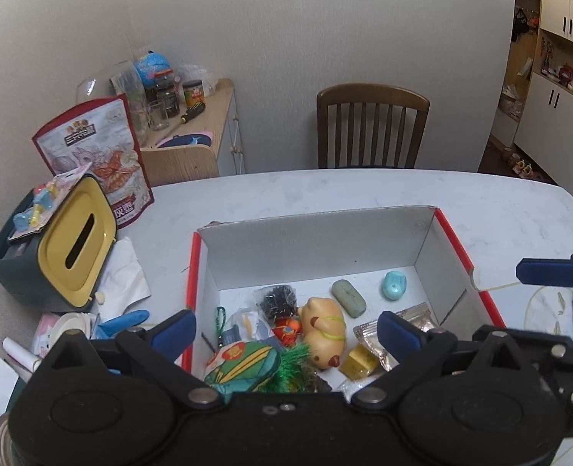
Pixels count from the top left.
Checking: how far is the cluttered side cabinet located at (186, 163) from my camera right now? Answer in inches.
About 21.0 inches.

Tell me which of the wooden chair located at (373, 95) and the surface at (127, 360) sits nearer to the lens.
The nearer one is the surface at (127, 360).

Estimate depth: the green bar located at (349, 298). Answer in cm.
Approximately 32.6 centimetres.

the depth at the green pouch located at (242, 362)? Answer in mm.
The green pouch located at (242, 362) sits about 206 millimetres away.

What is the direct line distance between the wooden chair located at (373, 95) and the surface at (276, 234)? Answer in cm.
Around 88.2 centimetres, point to point.

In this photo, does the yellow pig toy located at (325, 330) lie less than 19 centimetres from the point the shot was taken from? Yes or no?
no

